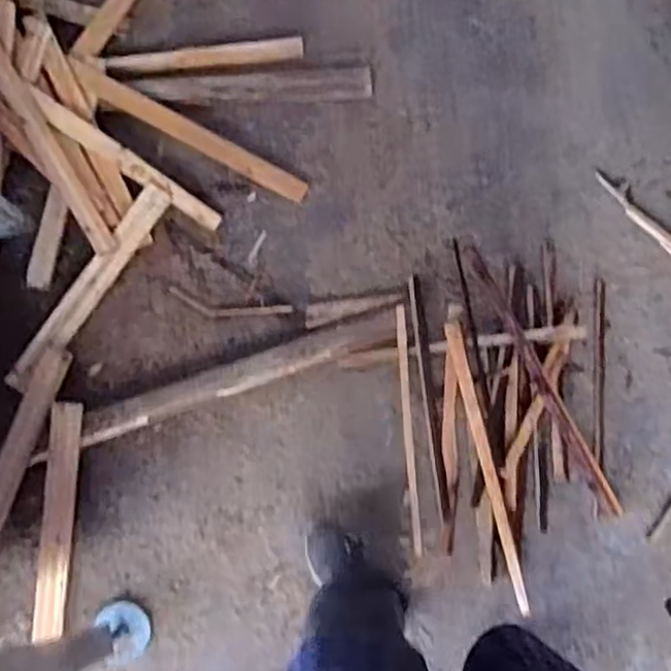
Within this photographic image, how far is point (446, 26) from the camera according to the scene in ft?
5.247

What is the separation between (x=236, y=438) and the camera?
146.1 centimetres

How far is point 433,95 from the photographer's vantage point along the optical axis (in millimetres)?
1579

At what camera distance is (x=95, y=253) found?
1520 mm

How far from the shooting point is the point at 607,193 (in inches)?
57.63

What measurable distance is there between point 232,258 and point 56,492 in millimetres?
578

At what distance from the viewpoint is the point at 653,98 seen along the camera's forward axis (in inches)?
58.04

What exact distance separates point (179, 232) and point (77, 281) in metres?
0.226

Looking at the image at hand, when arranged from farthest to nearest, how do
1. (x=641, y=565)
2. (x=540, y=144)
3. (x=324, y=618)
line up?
(x=540, y=144), (x=641, y=565), (x=324, y=618)

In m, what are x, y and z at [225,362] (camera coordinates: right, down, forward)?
(-0.213, 0.061, 1.484)

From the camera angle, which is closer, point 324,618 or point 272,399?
point 324,618

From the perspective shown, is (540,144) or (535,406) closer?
(535,406)

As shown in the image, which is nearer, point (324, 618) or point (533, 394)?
point (324, 618)

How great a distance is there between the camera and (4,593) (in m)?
1.448

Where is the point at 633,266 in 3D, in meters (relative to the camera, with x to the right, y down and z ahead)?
(0.632, -0.142, 1.426)

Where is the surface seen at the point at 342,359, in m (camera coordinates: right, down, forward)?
(0.025, 0.053, 1.440)

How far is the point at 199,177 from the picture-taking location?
1.576 metres

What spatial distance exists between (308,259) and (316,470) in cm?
44.5

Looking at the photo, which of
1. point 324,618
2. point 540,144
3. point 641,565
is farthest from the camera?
point 540,144

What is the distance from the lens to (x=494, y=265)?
1.452 m

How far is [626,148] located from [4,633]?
161.7 cm

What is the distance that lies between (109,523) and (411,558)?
0.604 metres

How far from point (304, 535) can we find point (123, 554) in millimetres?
370
